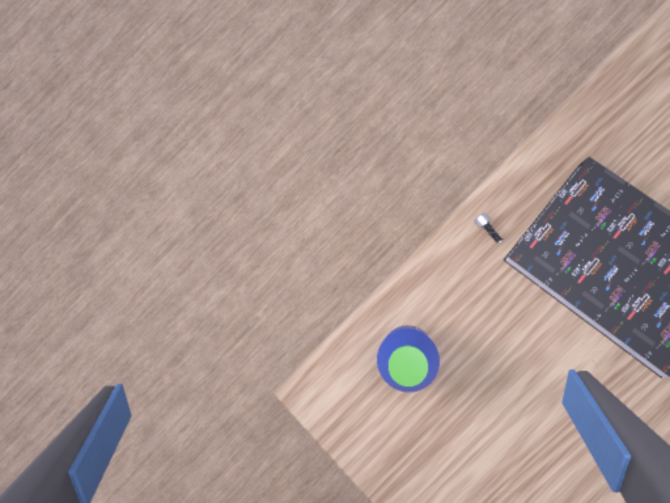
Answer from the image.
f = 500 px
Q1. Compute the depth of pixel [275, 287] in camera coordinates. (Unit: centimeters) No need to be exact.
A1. Pixel [275, 287] appears at a camera distance of 137 cm.

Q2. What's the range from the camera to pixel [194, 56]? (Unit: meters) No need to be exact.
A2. The camera sees pixel [194, 56] at a depth of 1.49 m.

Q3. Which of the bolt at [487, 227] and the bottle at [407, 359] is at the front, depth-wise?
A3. Of the bolt at [487, 227] and the bottle at [407, 359], the lower depth value goes to the bottle.

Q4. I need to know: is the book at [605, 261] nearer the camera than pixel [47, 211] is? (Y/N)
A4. Y.

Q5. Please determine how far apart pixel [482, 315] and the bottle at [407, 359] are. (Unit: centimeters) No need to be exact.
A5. The vector from pixel [482, 315] to the bottle at [407, 359] has a length of 17 cm.

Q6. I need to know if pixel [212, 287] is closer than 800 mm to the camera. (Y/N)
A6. N.

